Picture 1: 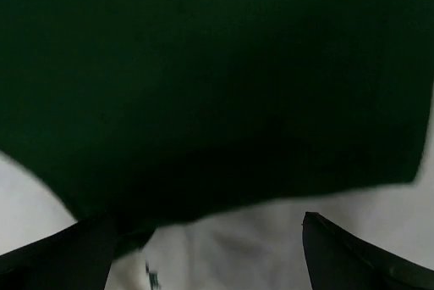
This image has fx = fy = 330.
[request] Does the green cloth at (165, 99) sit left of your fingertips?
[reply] Yes.
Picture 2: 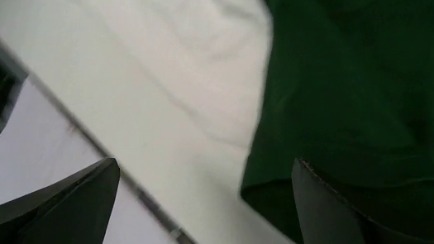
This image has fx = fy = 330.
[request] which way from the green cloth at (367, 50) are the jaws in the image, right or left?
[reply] Left.
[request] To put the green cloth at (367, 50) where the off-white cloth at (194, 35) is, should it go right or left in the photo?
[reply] Left.
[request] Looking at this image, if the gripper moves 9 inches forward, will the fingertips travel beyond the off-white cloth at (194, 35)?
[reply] Yes.
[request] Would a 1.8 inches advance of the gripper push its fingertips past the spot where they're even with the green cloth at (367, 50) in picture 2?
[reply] No.
